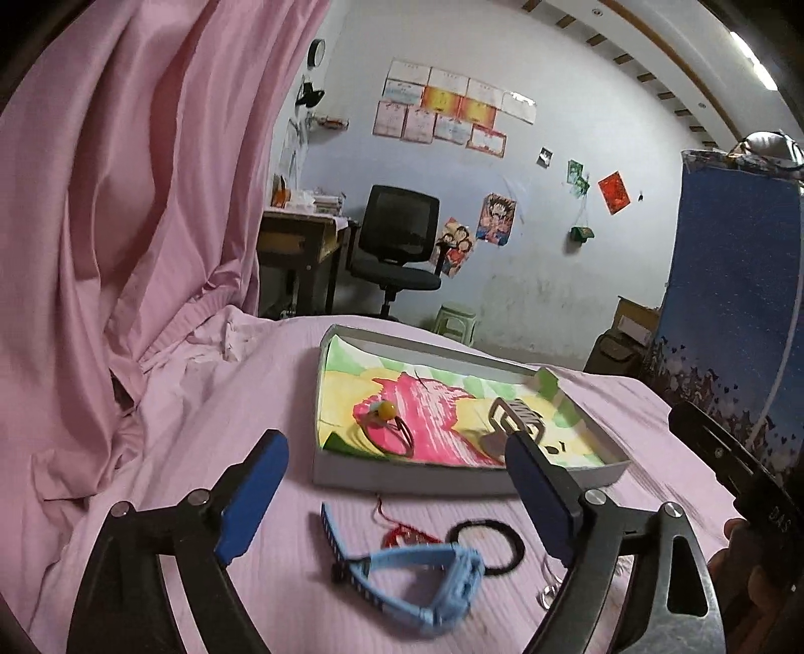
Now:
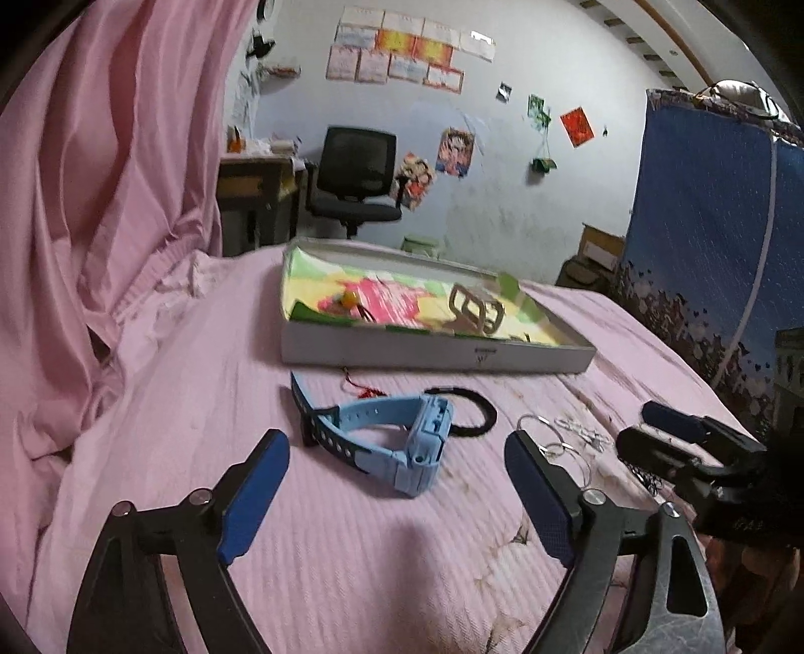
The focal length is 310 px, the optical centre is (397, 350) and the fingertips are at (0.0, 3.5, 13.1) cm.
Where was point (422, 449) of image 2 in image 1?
[449, 611]
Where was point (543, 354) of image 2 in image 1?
[577, 477]
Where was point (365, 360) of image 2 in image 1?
[399, 489]
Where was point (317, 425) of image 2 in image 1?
[347, 569]
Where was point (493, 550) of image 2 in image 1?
out of view
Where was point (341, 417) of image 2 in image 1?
[371, 565]
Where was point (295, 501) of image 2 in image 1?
[320, 639]
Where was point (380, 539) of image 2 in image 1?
out of view
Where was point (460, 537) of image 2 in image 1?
out of view
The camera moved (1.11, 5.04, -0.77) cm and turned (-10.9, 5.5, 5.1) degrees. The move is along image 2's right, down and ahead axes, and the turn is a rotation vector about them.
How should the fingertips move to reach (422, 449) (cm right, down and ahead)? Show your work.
In image 1: (449, 611)
Lens distortion: too large to triangulate
Depth: about 13.0 cm
Right of the camera: about 1.1 cm
Down from the camera: about 4.3 cm
Offset = (right, down, depth) - fingertips = (1.1, 4.3, 13.0) - (0.0, 3.5, 13.1) = (1.1, 0.8, -0.1) cm
If I closed now, would that point be between the fingertips? yes
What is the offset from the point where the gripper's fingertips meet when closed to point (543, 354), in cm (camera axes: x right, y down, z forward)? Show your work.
In image 1: (577, 477)
Lens distortion: too large to triangulate
Depth: about 27.3 cm
Right of the camera: about 13.9 cm
Down from the camera: about 0.3 cm
Offset = (right, down, depth) - fingertips = (13.9, 0.3, 27.3) - (0.0, 3.5, 13.1) = (13.9, -3.2, 14.2) cm
If I closed now, would that point be between the fingertips? no
